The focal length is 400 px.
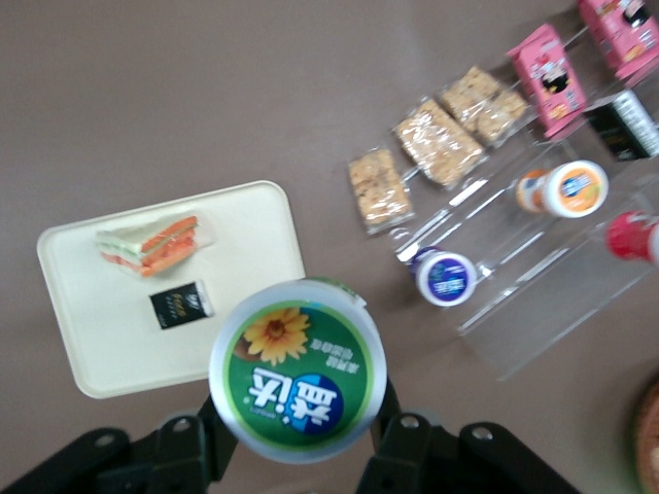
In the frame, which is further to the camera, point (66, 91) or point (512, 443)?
point (66, 91)

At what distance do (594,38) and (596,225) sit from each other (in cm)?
25.2

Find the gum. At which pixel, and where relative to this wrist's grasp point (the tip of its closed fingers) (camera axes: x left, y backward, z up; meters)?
[299,382], offset (0.000, 0.039, 0.014)

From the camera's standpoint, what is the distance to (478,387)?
58.8cm

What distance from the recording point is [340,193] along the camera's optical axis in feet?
1.850

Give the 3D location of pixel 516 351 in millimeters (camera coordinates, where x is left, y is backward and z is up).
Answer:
(-267, -578, -152)

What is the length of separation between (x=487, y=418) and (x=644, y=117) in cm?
44.3

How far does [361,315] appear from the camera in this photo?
0.118 meters

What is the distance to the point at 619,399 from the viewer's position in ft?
1.909

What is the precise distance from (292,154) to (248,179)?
7.3cm

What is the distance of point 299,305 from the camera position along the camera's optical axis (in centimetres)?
11.6

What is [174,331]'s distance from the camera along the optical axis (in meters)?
0.591

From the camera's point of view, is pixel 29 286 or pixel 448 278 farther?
pixel 29 286

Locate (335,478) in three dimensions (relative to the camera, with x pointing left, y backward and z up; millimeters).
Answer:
(-2, -609, -357)

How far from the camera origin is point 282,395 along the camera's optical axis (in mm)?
116

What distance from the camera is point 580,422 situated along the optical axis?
58.8cm

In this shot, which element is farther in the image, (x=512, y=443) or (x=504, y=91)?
(x=504, y=91)

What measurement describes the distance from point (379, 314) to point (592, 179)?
0.317m
